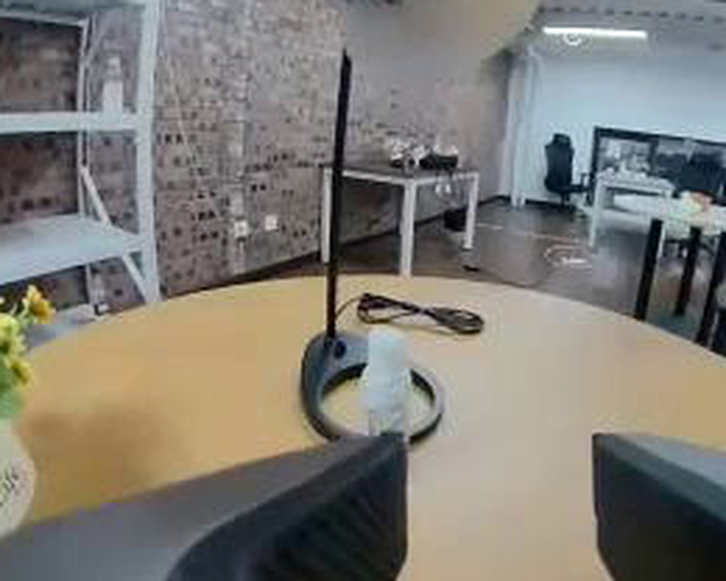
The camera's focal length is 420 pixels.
Operator: How far does the bottle at (389, 386) sit from point (596, 115)?
Robot: approximately 17.6 feet
Operator: Tell me the distance from the viewpoint to the bottle at (389, 386).
Robot: approximately 1.1 feet
Operator: Tell which is farther away: point (710, 481) or point (596, 115).
Robot: point (596, 115)
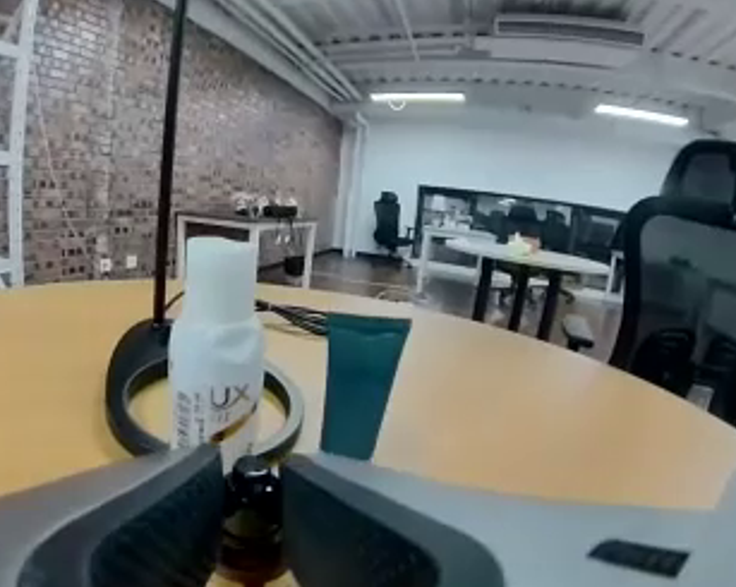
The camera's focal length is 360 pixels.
Operator: How far does point (425, 164) sit from point (39, 123)?
Robot: approximately 16.2 feet
Operator: Tell me the distance from the viewpoint to point (425, 164).
Robot: approximately 17.7 feet
Operator: Tell which is farther away: point (5, 116) or point (490, 183).
Robot: point (490, 183)
